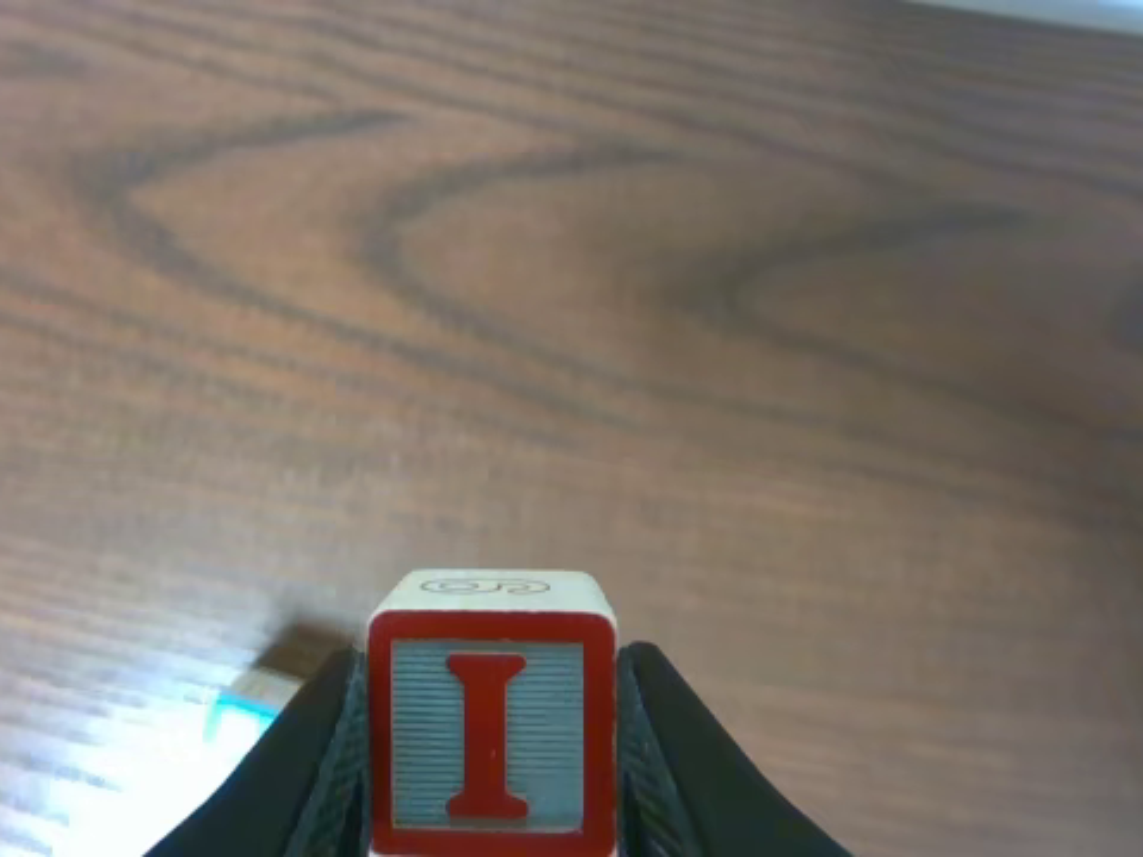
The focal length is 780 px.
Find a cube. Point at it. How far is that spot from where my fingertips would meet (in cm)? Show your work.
Where the fingertips would meet: at (479, 708), depth ≈ 9.5 cm
Cube: at (491, 641), depth ≈ 8.0 cm
Forward = object depth - fingertip depth = 8.0 - 9.5 = -1.5 cm
Right of the fingertips ≈ 0.1 cm
Down from the fingertips ≈ -1.2 cm
Distance = √(forward² + right² + down²) = √((-1.5)² + 0.1² + (-1.2)²) = 1.9 cm
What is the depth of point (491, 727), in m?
0.08
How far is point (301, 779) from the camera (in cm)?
6.5
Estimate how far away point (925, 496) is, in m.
0.24
